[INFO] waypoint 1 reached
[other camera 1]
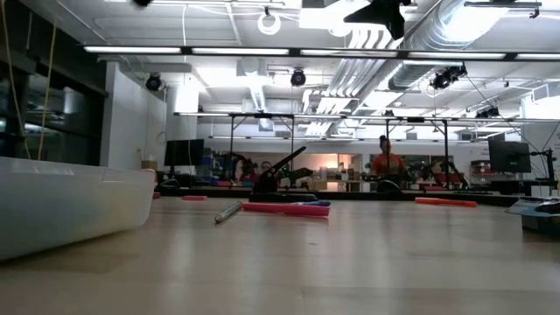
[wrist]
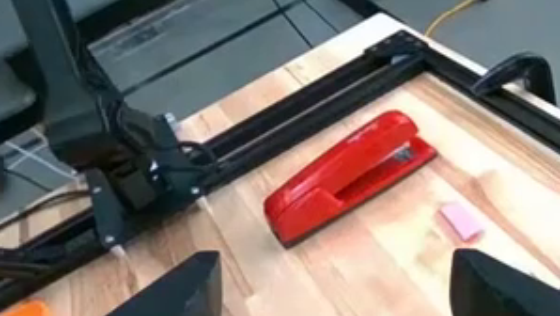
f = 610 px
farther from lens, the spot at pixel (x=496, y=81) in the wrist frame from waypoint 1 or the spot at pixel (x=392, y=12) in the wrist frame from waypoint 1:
spot at pixel (x=392, y=12) in the wrist frame from waypoint 1
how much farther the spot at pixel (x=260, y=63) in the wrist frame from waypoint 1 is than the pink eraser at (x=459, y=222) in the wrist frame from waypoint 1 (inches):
87.0
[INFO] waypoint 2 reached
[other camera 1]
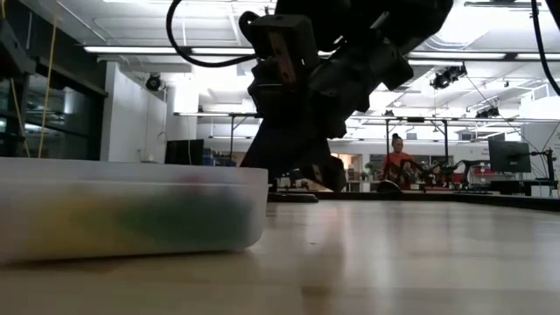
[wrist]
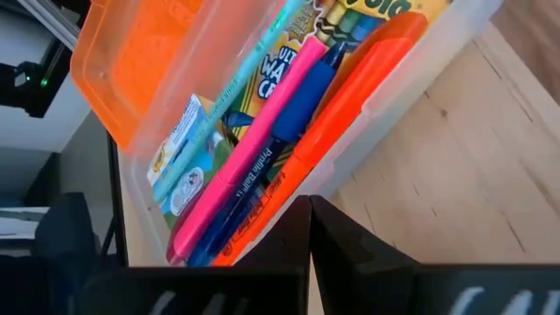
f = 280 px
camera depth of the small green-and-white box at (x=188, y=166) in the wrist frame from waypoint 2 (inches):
7.1
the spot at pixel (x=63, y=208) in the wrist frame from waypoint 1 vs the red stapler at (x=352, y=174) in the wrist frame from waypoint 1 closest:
red stapler at (x=352, y=174) in the wrist frame from waypoint 1
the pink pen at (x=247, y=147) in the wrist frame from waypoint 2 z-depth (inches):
5.5
